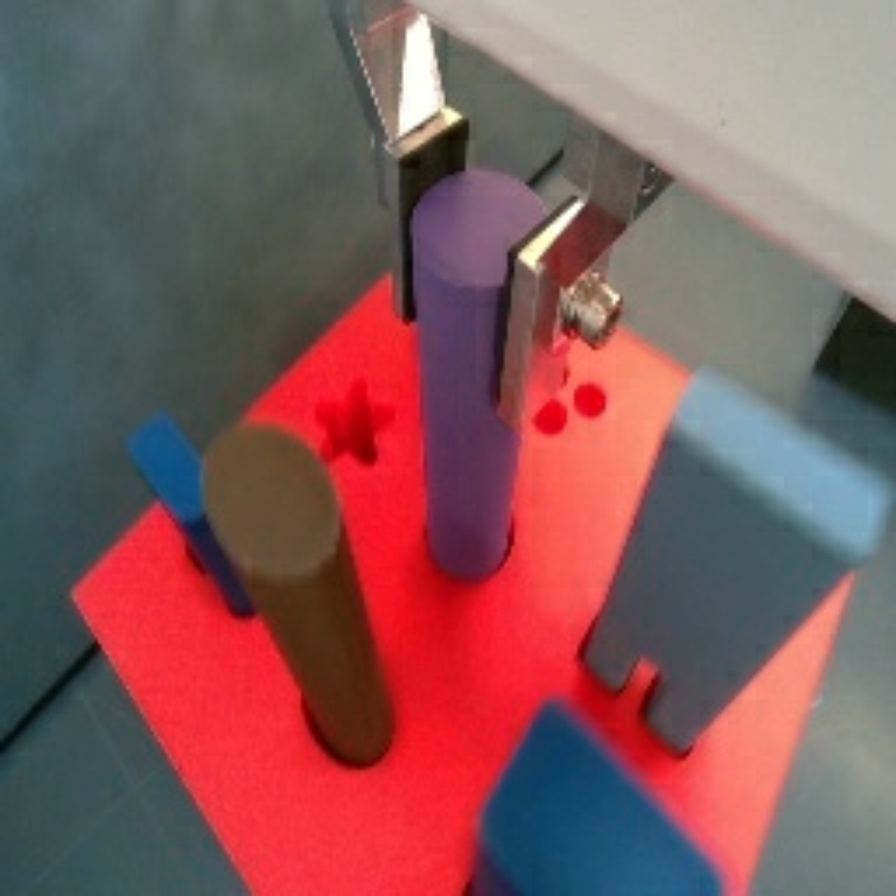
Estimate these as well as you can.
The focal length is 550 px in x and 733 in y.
the thicker brown cylinder near <309, 579> real width: 2.1 cm
